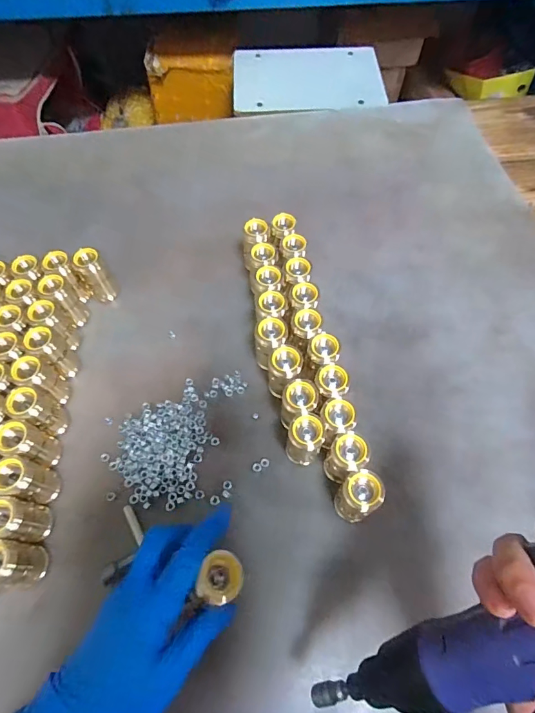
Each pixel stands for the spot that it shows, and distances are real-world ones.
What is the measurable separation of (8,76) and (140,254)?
126.0 cm

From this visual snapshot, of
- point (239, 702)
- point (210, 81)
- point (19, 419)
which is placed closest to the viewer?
point (239, 702)

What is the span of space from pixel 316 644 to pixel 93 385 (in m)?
0.314

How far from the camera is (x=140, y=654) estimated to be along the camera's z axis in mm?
245

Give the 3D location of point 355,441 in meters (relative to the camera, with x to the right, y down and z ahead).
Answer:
(0.073, 0.071, 0.338)

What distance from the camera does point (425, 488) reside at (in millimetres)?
373

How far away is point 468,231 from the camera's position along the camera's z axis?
524mm

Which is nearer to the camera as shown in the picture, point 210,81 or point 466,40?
point 210,81

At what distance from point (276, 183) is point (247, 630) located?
52.3 cm

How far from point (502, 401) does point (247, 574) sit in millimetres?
298

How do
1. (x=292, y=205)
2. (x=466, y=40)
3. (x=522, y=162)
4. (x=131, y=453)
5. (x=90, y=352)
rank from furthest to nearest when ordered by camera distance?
(x=466, y=40) > (x=522, y=162) > (x=292, y=205) > (x=90, y=352) > (x=131, y=453)

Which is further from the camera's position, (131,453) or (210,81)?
(210,81)

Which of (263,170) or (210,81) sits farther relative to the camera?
(210,81)

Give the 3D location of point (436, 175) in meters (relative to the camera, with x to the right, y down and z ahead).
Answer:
(0.236, -0.253, 0.565)

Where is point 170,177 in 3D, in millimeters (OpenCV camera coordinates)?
(-138, -254, 577)

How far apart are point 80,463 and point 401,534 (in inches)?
11.94

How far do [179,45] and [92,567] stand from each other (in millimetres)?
1329

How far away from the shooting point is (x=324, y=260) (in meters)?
0.506

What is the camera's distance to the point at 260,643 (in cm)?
32.2

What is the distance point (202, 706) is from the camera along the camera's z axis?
30.6 cm

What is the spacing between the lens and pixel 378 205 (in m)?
0.545

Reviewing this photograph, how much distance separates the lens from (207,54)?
114.0 centimetres

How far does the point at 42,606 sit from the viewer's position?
33.6 cm
